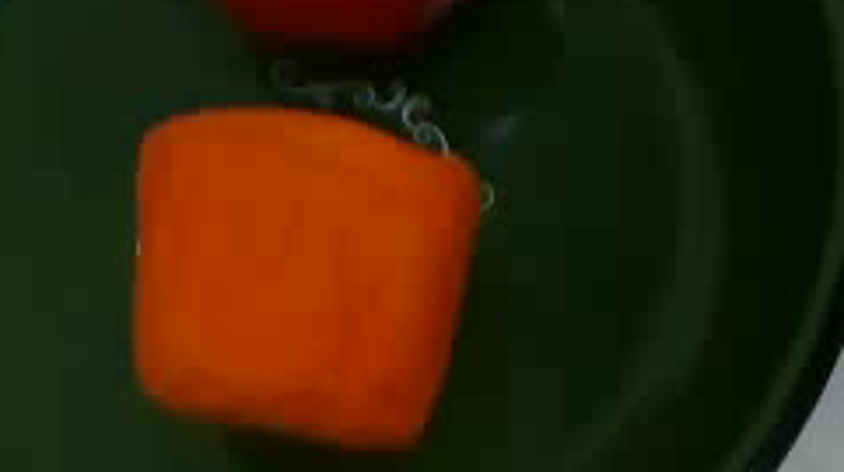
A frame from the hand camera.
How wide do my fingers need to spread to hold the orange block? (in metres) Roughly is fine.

0.05 m.

